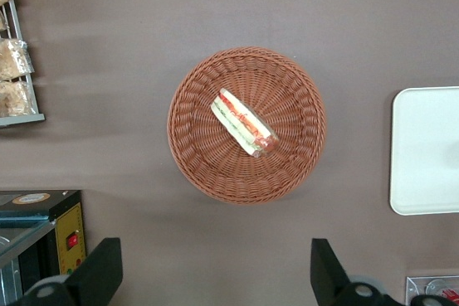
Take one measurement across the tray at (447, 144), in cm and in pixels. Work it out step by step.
Real size: about 25.8 cm
Edge pixels: (447, 87), (447, 212)
Size in pixels = 212 - 87 = 125 px
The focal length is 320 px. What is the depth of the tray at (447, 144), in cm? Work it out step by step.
Depth = focal length * real size / size in pixels = 320 * 25.8 / 125 = 66.0 cm
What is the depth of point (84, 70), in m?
0.612
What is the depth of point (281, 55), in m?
0.570
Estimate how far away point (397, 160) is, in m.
0.650
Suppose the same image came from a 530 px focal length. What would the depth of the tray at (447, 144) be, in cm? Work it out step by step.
Depth = focal length * real size / size in pixels = 530 * 25.8 / 125 = 109.4 cm
